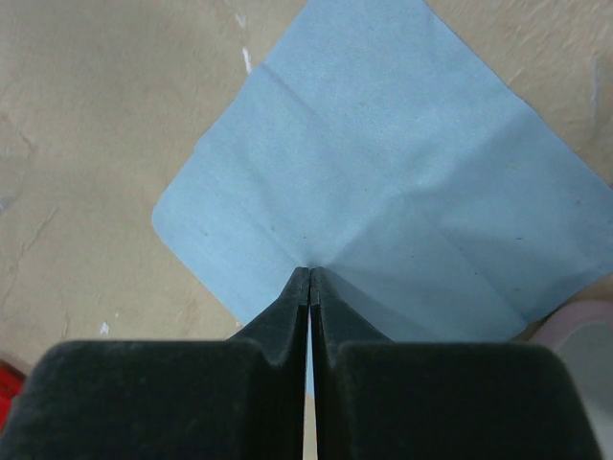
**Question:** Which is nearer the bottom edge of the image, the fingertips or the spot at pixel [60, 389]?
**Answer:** The spot at pixel [60, 389].

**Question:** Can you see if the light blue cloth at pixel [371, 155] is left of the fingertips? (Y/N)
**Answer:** N.

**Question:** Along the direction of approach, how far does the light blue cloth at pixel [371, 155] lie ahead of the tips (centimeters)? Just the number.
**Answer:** 2.4

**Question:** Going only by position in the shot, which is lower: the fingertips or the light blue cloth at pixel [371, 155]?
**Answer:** The fingertips.

